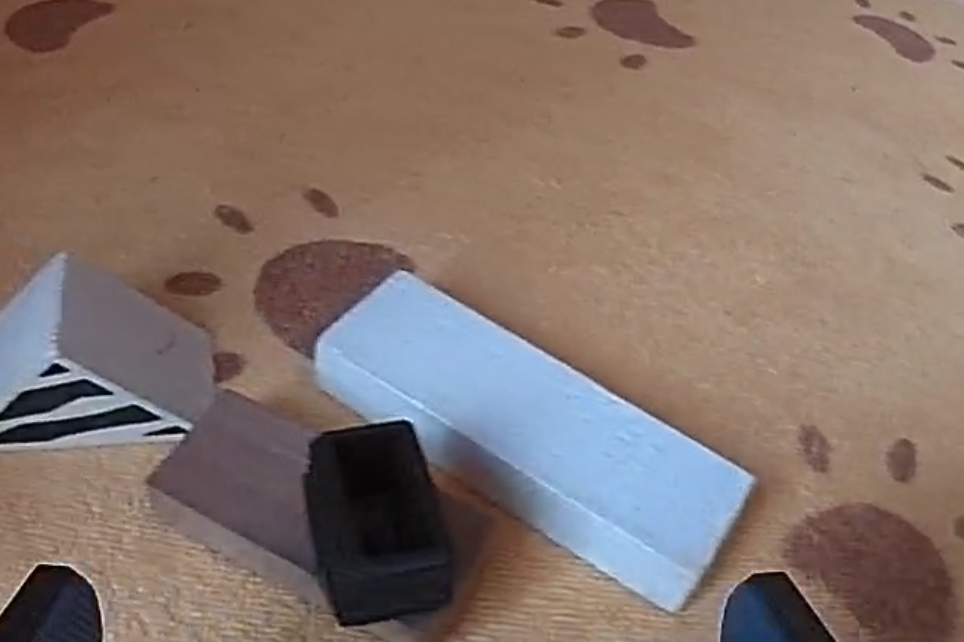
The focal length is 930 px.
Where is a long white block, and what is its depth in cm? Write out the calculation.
Pixel: (550, 445)
Edges: (344, 314), (717, 548)
Apparent span = √((717 − 344)² + (548 − 314)²) = 440 px
Real span ≈ 8.9 cm
Depth = focal length × real span / apparent span = 930 × 8.9 / 440 = 18.8 cm
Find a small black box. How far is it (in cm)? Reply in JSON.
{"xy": [383, 552], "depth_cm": 13.4}
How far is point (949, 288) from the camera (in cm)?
24.6
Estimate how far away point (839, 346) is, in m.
0.223
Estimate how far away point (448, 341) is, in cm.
19.1
